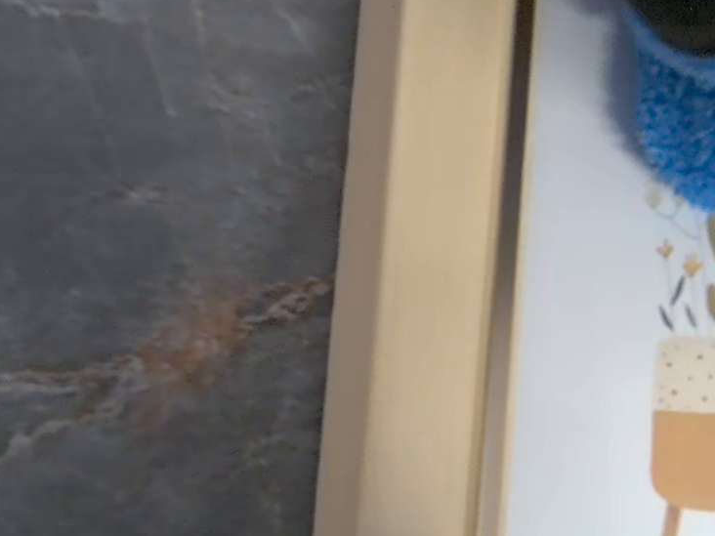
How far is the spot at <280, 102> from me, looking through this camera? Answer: 0.10 meters.
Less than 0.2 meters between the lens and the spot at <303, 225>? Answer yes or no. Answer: Yes.
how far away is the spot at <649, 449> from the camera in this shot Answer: 0.11 meters.
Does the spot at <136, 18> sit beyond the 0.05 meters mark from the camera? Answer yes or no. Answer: Yes.
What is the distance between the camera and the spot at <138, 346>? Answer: 0.09 meters.
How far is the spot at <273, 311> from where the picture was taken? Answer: 0.10 meters.
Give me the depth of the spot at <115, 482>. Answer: 0.09 meters.
